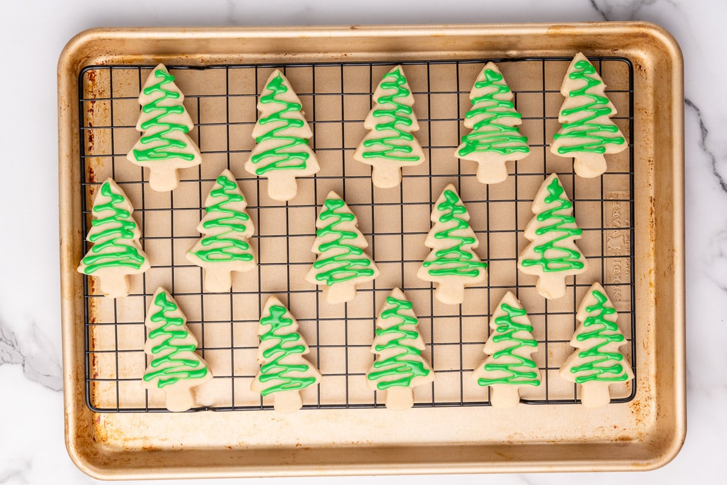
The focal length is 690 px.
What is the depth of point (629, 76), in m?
0.517
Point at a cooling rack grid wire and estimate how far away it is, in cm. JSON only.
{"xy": [375, 222], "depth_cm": 52.0}
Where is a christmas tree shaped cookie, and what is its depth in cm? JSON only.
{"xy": [281, 140], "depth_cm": 49.5}
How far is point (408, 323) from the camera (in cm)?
50.4
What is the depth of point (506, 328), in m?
0.506
